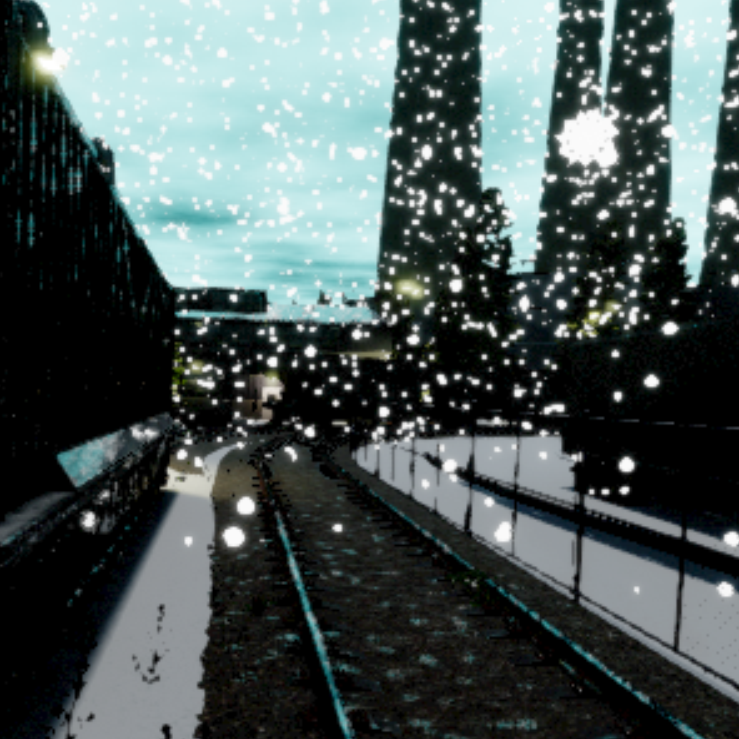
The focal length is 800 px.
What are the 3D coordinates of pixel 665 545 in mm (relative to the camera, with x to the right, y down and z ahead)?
(4738, 2988, 14114)

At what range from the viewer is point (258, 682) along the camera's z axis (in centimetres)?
579

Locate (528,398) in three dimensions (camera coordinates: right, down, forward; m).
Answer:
(10.57, 2.31, 58.92)

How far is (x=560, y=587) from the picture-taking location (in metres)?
10.5

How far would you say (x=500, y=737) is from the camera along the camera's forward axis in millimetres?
5250

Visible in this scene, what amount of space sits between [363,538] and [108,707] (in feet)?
24.2

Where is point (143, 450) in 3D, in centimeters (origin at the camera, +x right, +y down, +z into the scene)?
(-267, 97, 900)

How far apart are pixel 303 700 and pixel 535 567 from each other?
6061 millimetres

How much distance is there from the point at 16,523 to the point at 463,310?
69.0 m

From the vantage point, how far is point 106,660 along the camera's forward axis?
5.80 metres

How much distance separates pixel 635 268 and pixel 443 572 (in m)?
8.89

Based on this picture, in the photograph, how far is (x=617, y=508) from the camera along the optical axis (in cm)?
1772

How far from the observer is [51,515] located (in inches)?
166

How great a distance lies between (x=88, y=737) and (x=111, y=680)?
0.95 metres

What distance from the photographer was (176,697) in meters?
5.43

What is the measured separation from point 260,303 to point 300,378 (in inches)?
821

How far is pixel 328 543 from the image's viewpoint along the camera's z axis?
11.6 m

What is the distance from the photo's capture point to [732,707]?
6494mm
